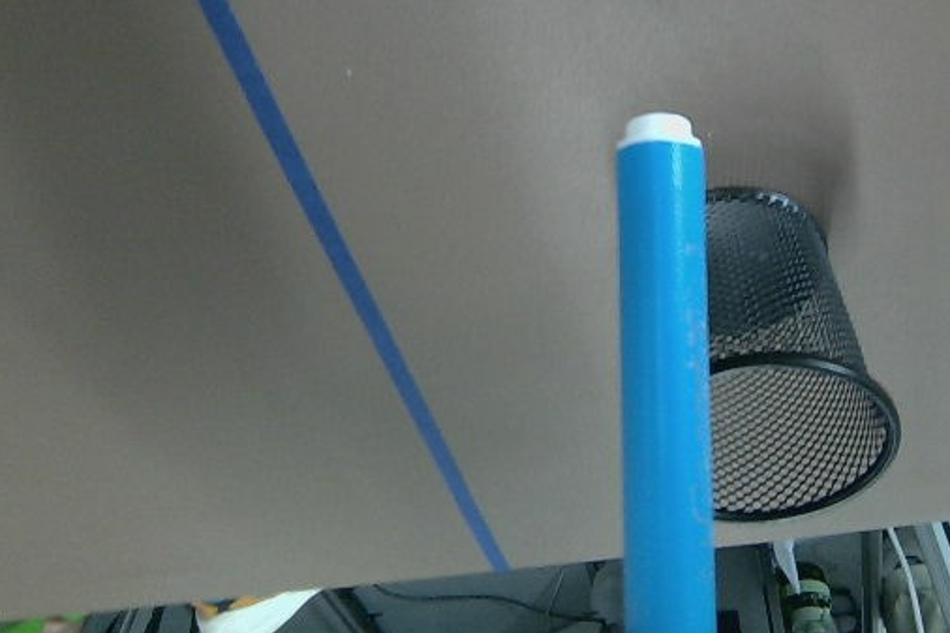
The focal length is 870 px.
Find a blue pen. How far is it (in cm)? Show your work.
Position in the image: (661, 164)
Endpoints: (621, 393), (709, 390)
Apparent size = sqrt((709 - 621)^2 + (393 - 390)^2) = 88 px
Real size: about 1.4 cm
Distance from the camera = focal length * real size / apparent size = 870 * 1.4 / 88 = 13.8 cm
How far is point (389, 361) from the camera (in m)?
0.442
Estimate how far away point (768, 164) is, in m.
0.350
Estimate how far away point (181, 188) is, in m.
0.367
